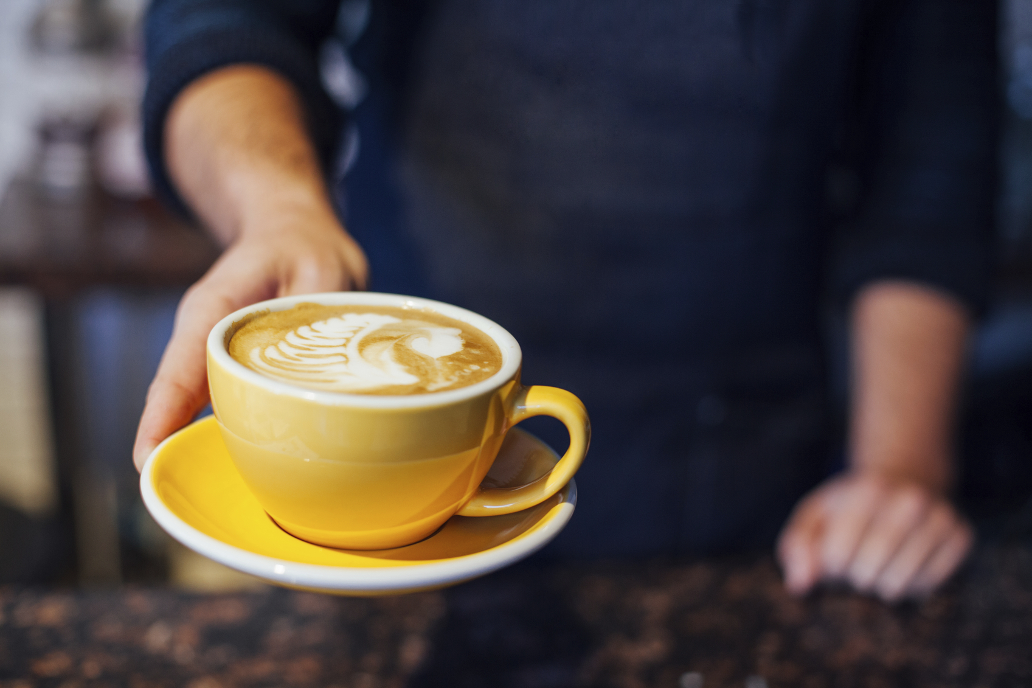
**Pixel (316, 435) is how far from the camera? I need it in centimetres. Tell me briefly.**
Pixel (316, 435) sits about 31.1 centimetres away.

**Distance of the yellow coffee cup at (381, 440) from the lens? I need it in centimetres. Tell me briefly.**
That's 31.2 centimetres.

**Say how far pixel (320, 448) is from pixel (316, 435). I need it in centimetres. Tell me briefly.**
That's roughly 0.5 centimetres.

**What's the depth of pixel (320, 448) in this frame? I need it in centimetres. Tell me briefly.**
Maybe 31.3 centimetres.

